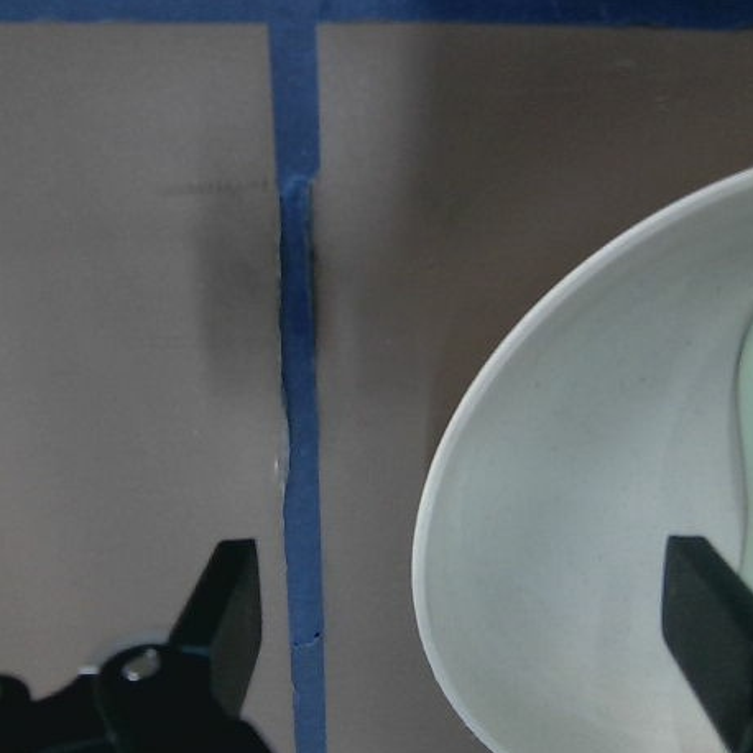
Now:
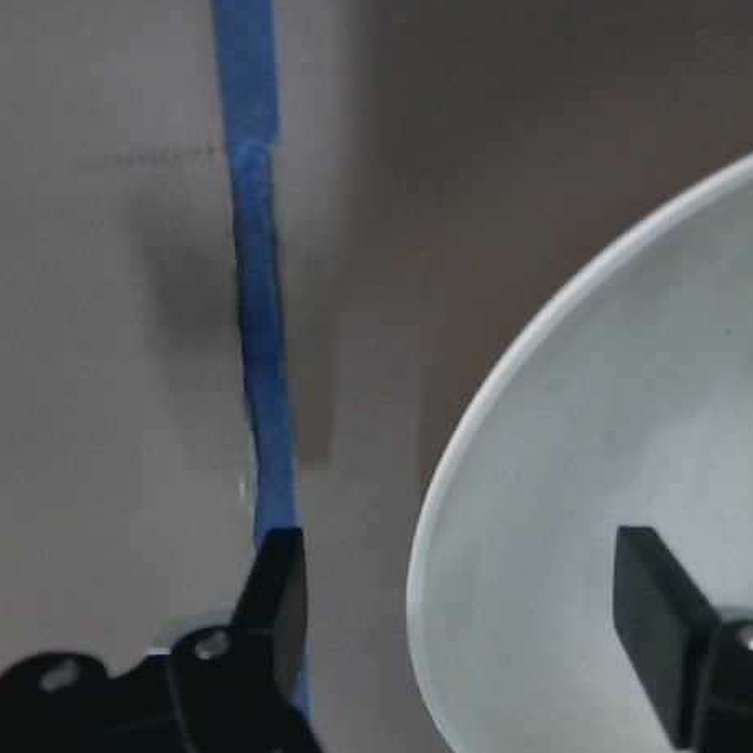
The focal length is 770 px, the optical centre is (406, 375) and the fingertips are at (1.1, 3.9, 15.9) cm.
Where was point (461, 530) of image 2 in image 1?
[459, 509]
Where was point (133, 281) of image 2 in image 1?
[195, 287]
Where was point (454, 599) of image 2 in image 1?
[454, 569]
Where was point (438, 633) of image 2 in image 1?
[440, 605]
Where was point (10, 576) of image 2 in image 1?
[78, 537]
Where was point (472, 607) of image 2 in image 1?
[470, 579]
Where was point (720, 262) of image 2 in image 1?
[680, 283]
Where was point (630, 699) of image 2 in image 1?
[614, 677]
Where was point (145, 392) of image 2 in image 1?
[199, 380]
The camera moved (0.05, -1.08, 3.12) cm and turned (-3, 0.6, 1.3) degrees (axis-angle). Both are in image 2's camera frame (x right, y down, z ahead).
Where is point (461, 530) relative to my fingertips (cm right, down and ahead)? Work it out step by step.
Same point in image 1: (459, 509)
Lens distortion: small
Without the rotation = (459, 509) rotated by (3, -0.6, -1.3) degrees = (453, 467)
Disparity in y = 467 − 530 = -63 px
Pixels from centre = 467 − 375 = 92 px
Depth = (focal length × move down − pixels from centre × move ahead) / disparity = (770 × (-1.08) − 92 × 3.12) / (-63) = (-831.6 − 287.04) / (-63) = -1118.64 / (-63) = 17.8 cm
Right of the camera = (x − centre x) × depth / focal length = (461 − 406) × 17.8 / 770 = 1.3 cm
Down from the camera = (y − centre y) × depth / focal length = (530 − 375) × 17.8 / 770 = 3.6 cm
Offset = (right, down, depth) − fingertips = (1.3, 3.6, 17.8) − (1.1, 3.9, 15.9) = (0.2, -0.3, 1.9) cm
Would closing now pinch that exact spot? no
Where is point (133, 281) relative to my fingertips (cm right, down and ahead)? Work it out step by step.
Same point in image 1: (195, 287)
Lens distortion: small
Without the rotation = (195, 287) rotated by (3, -0.6, -1.3) degrees = (182, 251)
Disparity in x = 182 − 133 = 49 px
Pixels from centre = 182 − 406 = -224 px
Depth = (focal length × move right − pixels from centre × move ahead) / disparity = (770 × 0.05 − (-224) × 3.12) / 49 = (38.5 − (-698.88)) / 49 = 737.38 / 49 = 15.0 cm
Right of the camera = (x − centre x) × depth / focal length = (133 − 406) × 15.0 / 770 = -5.3 cm
Down from the camera = (y − centre y) × depth / focal length = (281 − 375) × 15.0 / 770 = -1.8 cm
Offset = (right, down, depth) − fingertips = (-5.3, -1.8, 15.0) − (1.1, 3.9, 15.9) = (-6.4, -5.7, -0.9) cm
Would closing now pinch that exact spot? no
